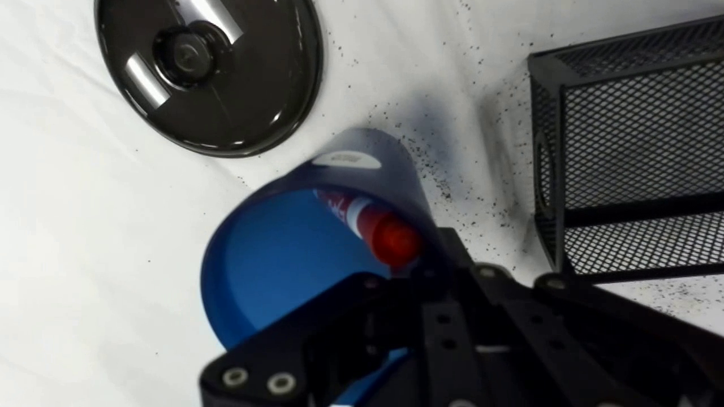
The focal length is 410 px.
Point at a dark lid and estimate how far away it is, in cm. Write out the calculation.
Position in the image: (243, 96)
Edge pixels: (112, 78), (320, 78)
Span in the image = 320 − 112 = 208 px
Physical span ≈ 10.9 cm
Distance from the camera = focal length × physical span / span in the image = 410 × 10.9 / 208 = 21.5 cm
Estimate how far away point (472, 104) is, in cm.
21.8
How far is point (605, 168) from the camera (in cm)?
21.9
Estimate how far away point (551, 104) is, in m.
0.17
